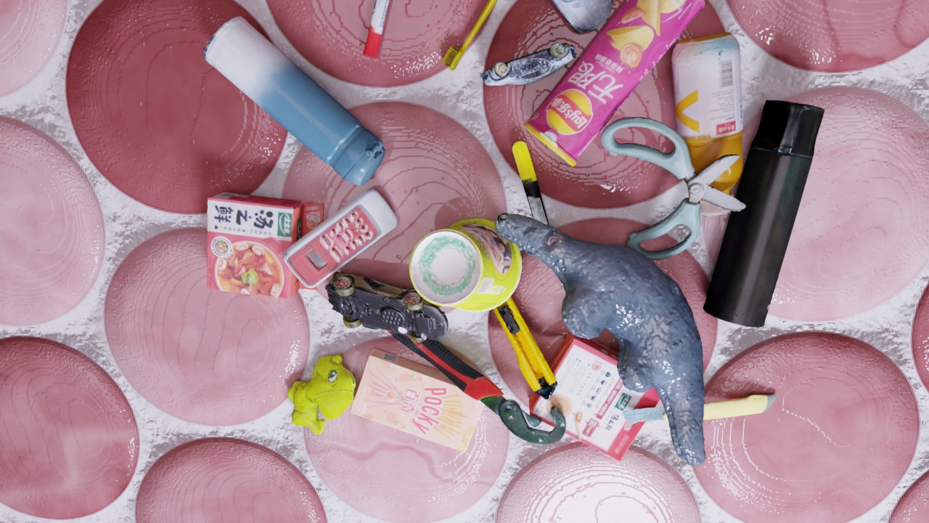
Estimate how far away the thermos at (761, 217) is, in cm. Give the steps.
Opposite edges: (794, 102), (729, 322)
Physical size across the view ≈ 25.1 cm
Apparent size = sqrt((794 - 729)^2 + (322 - 102)^2) = 229 px
Focal length ≈ 670 px
Depth = focal length * physical size / apparent size = 670 * 25.1 / 229 = 73.4 cm
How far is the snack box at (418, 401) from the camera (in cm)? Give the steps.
Opposite edges: (359, 379), (478, 422)
Physical size across the view ≈ 16.0 cm
Apparent size = sqrt((478 - 359)^2 + (422 - 379)^2) = 127 px
Depth = focal length * physical size / apparent size = 670 * 16.0 / 127 = 84.4 cm
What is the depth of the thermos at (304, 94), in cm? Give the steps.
Opposite edges: (214, 32), (375, 170)
Physical size across the view ≈ 23.7 cm
Apparent size = sqrt((375 - 214)^2 + (170 - 32)^2) = 212 px
Depth = focal length * physical size / apparent size = 670 * 23.7 / 212 = 74.9 cm
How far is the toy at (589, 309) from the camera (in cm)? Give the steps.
Opposite edges: (497, 216), (704, 451)
Physical size across the view ≈ 35.1 cm
Apparent size = sqrt((704 - 497)^2 + (451 - 216)^2) = 313 px
Depth = focal length * physical size / apparent size = 670 * 35.1 / 313 = 75.1 cm
